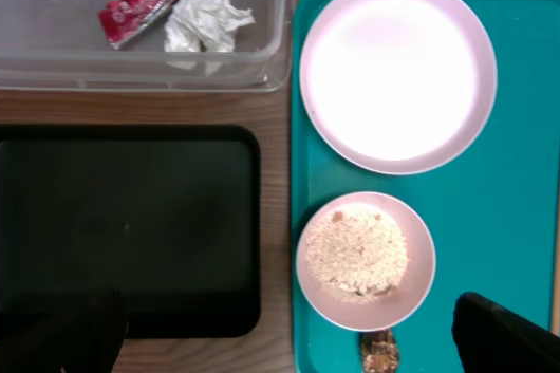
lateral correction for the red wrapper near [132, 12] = left 13.9 cm
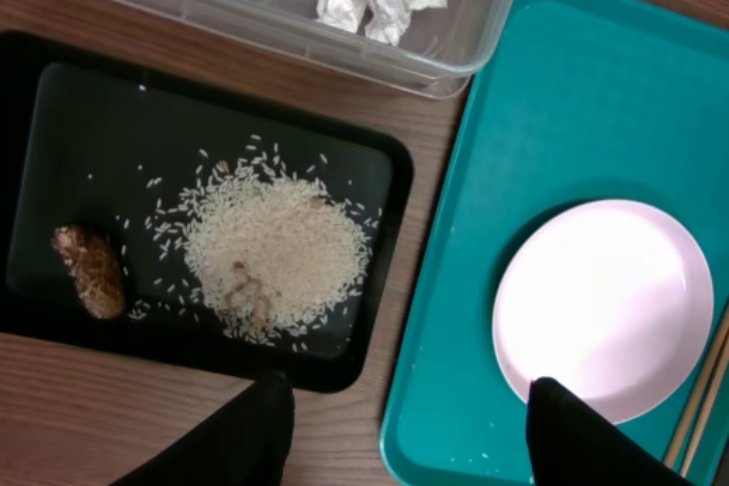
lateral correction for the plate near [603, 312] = right 15.9 cm
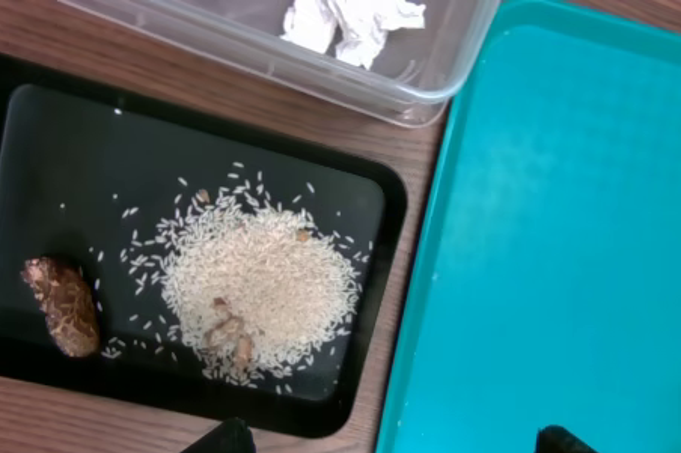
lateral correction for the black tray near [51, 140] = left 22.1 cm
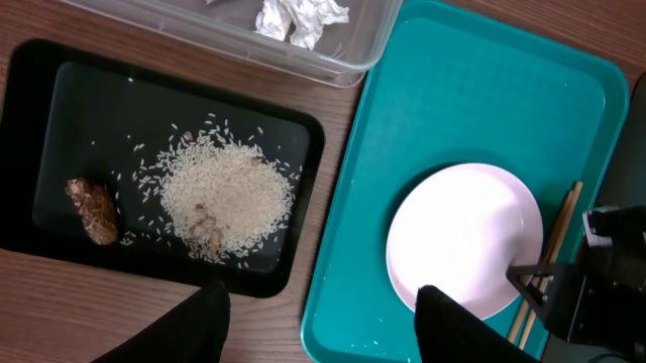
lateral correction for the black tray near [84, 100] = left 22.9 cm
